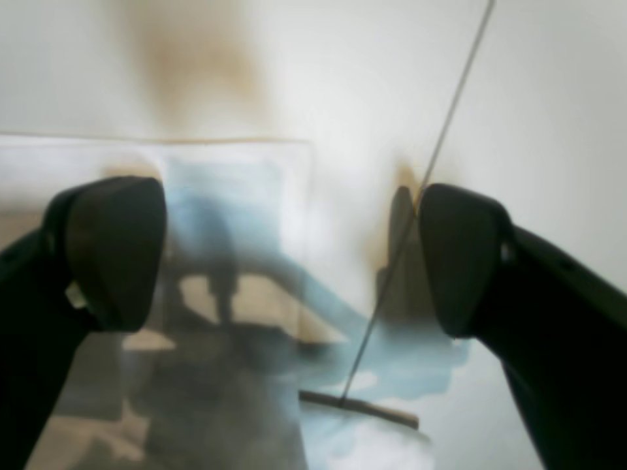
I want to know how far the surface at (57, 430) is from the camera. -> About 137 millimeters
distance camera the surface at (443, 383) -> About 154 millimeters
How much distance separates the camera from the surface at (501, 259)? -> About 67 millimeters
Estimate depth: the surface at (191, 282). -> About 129 millimeters
